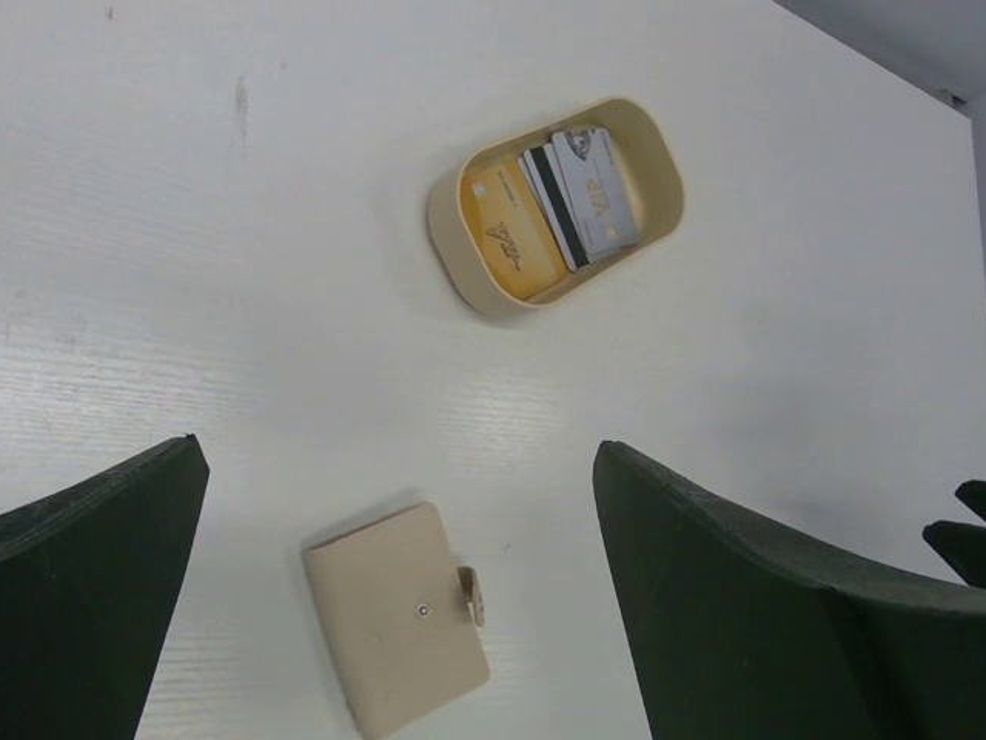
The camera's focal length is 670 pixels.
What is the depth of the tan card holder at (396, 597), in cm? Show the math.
Physical span: about 8.4 cm
Opposite edges: (330, 648), (480, 591)
Span in pixels = sqrt((480 - 330)^2 + (648 - 591)^2) = 160 px
Distance from the camera = focal length * physical span / span in pixels = 670 * 8.4 / 160 = 35.2 cm
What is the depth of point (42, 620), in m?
0.09
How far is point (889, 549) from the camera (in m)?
0.60
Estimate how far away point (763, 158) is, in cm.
58.5
